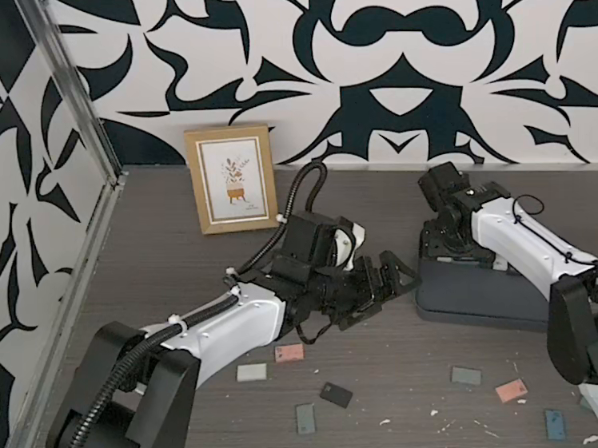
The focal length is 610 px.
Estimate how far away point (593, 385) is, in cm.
67.2
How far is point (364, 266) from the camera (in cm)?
81.1
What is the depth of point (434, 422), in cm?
90.3
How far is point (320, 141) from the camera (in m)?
1.215
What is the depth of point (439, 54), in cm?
107.8
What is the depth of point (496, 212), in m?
0.789
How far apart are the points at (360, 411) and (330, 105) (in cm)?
57.0
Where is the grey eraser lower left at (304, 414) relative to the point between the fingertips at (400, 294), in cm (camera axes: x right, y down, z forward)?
-14.1, 17.9, 0.4
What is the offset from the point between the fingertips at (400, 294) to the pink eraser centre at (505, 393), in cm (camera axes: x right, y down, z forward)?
16.3, 15.4, 2.9
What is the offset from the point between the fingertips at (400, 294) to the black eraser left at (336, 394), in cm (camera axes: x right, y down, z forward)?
-9.7, 15.8, 3.3
